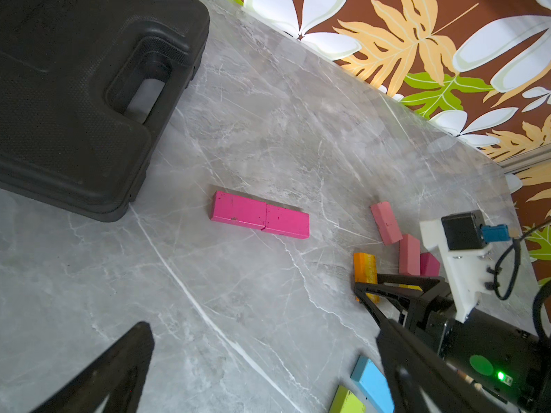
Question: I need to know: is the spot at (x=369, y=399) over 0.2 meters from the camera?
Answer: Yes

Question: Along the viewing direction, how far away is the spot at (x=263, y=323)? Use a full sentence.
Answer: Looking through the camera, the spot at (x=263, y=323) is about 0.244 meters away.

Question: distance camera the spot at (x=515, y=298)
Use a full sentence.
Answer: The camera sees the spot at (x=515, y=298) at a depth of 0.515 meters.

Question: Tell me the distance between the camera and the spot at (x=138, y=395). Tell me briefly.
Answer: The scene depth at the spot at (x=138, y=395) is 0.084 meters.

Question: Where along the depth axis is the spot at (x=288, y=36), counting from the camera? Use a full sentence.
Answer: The z-distance from the camera to the spot at (x=288, y=36) is 0.407 meters.

